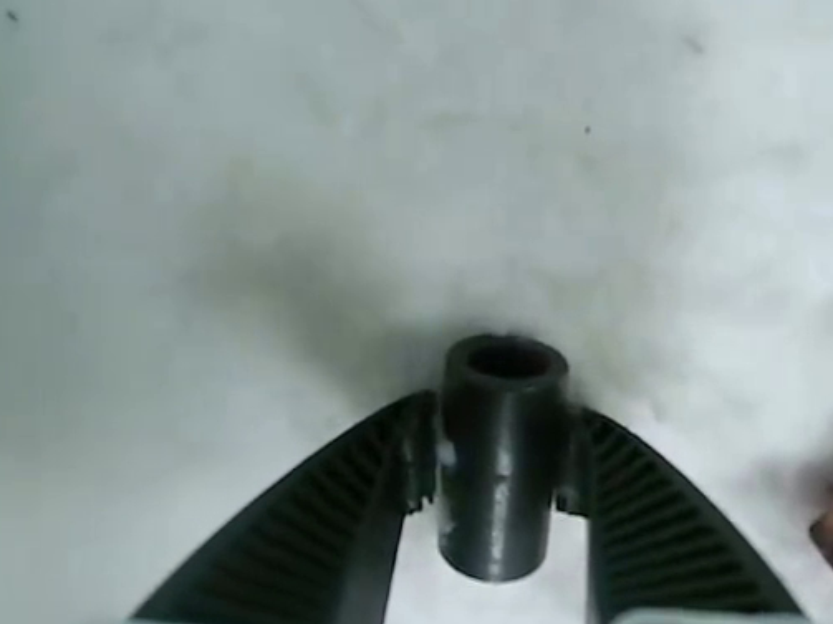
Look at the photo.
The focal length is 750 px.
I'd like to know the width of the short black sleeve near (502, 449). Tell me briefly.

19 mm wide.

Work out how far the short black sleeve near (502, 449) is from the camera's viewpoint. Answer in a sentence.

The camera is 107 mm from the short black sleeve near (502, 449).

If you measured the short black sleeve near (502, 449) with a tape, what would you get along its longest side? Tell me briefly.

About 39 mm, I think.

